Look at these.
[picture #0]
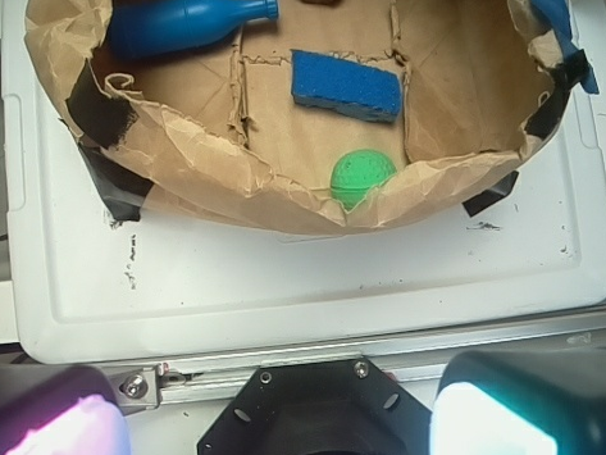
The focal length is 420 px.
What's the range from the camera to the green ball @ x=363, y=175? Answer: The depth of the green ball @ x=363, y=175 is 9.7 inches.
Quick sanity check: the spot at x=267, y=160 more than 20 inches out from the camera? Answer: no
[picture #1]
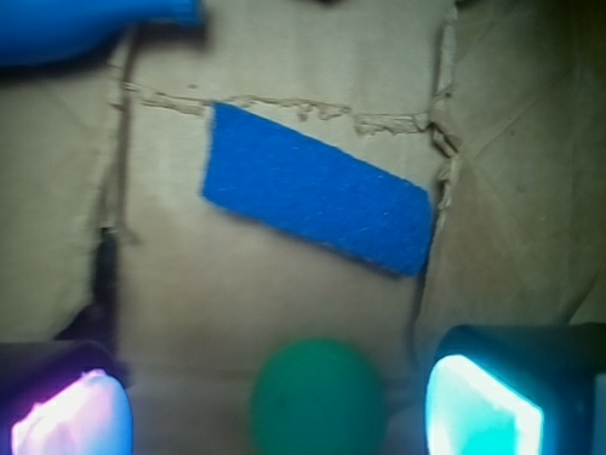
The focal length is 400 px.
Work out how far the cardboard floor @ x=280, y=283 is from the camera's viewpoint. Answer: The depth of the cardboard floor @ x=280, y=283 is 5.4 inches.
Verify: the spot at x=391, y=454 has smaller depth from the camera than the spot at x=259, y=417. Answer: no
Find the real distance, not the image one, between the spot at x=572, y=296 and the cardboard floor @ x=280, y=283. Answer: The distance separating the spot at x=572, y=296 and the cardboard floor @ x=280, y=283 is roughly 4.0 inches.
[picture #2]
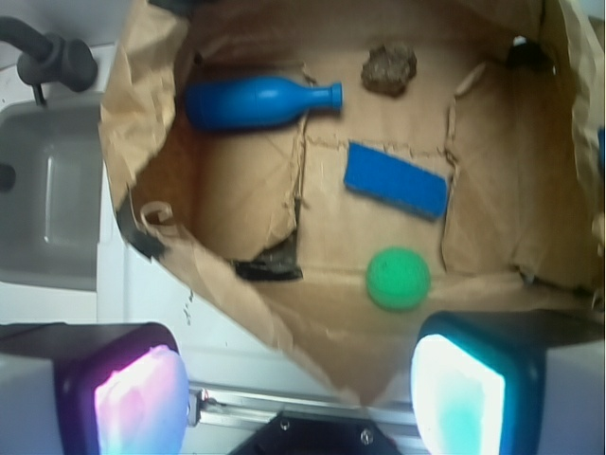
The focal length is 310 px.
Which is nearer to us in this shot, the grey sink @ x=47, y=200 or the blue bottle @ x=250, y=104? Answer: Looking at the grey sink @ x=47, y=200 and the blue bottle @ x=250, y=104, what sits nearer the lens is the blue bottle.
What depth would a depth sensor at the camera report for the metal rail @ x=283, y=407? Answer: Along the camera's viewing axis, the metal rail @ x=283, y=407 is 9.3 inches out.
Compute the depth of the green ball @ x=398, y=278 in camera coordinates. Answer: The green ball @ x=398, y=278 is at a depth of 7.5 inches.
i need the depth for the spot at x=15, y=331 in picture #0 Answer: The spot at x=15, y=331 in picture #0 has a depth from the camera of 11.0 inches.
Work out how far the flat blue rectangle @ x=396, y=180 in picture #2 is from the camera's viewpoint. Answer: Judging by eye, the flat blue rectangle @ x=396, y=180 in picture #2 is 8.1 inches from the camera.
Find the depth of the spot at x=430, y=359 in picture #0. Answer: Along the camera's viewing axis, the spot at x=430, y=359 in picture #0 is 11.0 inches out.
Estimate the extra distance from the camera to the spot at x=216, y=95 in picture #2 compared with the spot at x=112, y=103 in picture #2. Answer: Relative to the spot at x=112, y=103 in picture #2, the spot at x=216, y=95 in picture #2 is further back by 2.4 inches.
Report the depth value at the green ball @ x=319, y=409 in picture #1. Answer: Along the camera's viewing axis, the green ball @ x=319, y=409 in picture #1 is 4.3 inches out.
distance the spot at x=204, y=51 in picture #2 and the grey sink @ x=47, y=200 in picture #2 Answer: The spot at x=204, y=51 in picture #2 and the grey sink @ x=47, y=200 in picture #2 are 11.0 inches apart.
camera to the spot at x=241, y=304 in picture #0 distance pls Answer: The distance between the lens and the spot at x=241, y=304 in picture #0 is 10.9 inches.
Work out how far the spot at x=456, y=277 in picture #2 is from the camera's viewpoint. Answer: Along the camera's viewing axis, the spot at x=456, y=277 in picture #2 is 8.5 inches out.
